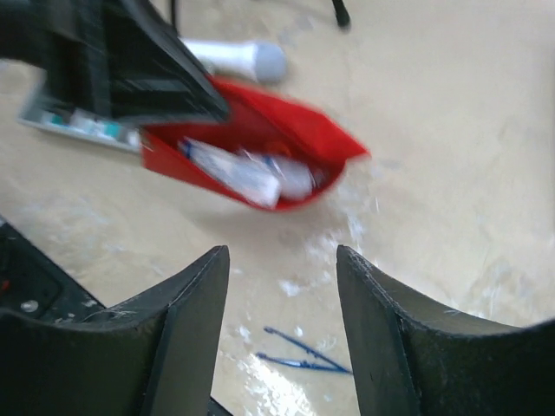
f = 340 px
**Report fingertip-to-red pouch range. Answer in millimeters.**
120

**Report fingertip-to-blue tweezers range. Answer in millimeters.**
256

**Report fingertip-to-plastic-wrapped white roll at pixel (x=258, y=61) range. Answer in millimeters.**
339

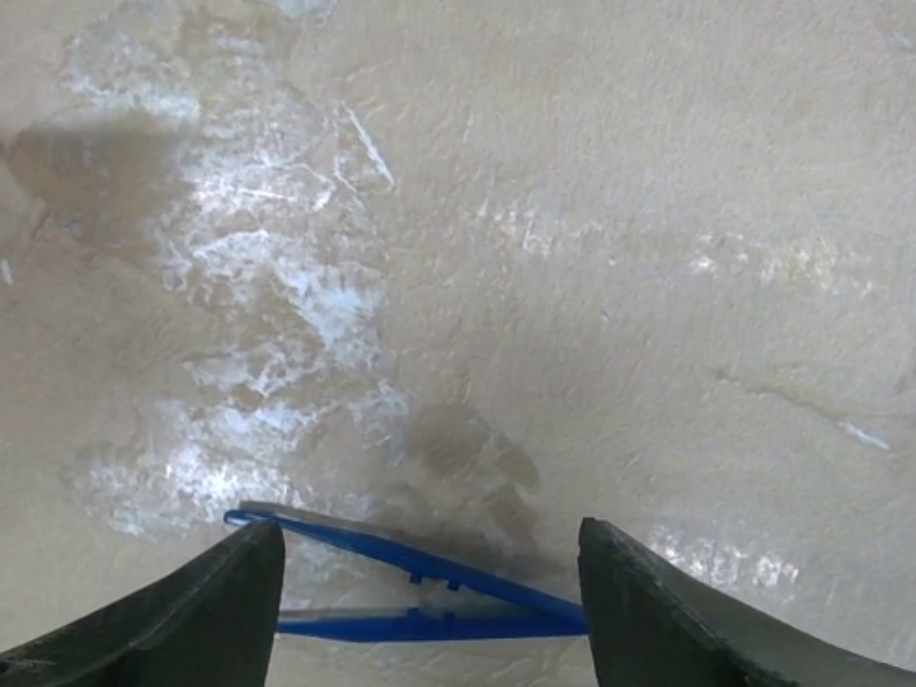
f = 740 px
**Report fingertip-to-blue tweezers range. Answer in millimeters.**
53

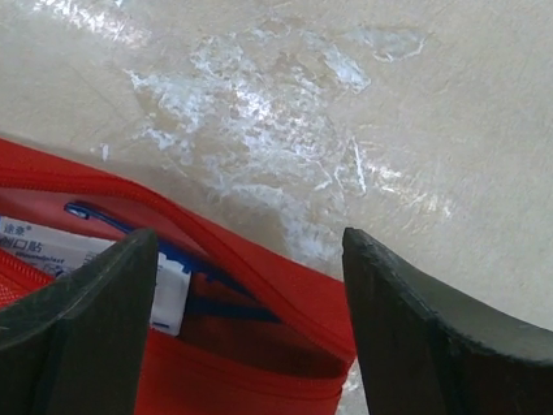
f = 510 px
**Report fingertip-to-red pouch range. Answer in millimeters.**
54

